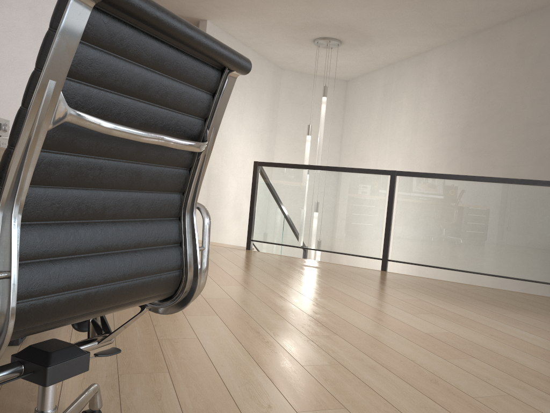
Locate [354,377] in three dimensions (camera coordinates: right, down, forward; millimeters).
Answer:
(313, 676, 1881)

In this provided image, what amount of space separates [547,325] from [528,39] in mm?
3060

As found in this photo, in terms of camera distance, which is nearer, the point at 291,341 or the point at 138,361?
the point at 138,361

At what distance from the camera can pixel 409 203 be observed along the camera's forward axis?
15.3ft

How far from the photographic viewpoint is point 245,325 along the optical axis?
8.04 ft

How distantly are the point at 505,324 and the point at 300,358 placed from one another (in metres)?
1.64

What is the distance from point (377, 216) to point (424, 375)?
290cm

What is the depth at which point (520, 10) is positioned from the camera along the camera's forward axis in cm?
473

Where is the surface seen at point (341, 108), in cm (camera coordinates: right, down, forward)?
(116, -171, 832)

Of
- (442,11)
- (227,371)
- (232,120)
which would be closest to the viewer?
(227,371)

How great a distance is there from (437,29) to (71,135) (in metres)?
5.54

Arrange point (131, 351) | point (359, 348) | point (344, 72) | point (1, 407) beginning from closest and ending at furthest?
point (1, 407) → point (131, 351) → point (359, 348) → point (344, 72)

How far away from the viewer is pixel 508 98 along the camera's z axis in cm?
494

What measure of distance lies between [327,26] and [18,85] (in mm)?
3997

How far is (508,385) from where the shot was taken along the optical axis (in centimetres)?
195

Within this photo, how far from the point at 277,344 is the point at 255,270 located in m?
1.92

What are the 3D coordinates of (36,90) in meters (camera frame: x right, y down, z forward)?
(-0.33, -0.16, 0.66)

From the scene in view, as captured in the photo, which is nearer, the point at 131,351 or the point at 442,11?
the point at 131,351

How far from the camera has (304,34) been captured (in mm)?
6061

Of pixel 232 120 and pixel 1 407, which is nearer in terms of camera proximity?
pixel 1 407

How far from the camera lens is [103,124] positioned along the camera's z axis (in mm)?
733

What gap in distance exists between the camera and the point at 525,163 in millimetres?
4695

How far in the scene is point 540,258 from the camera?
4.18 meters
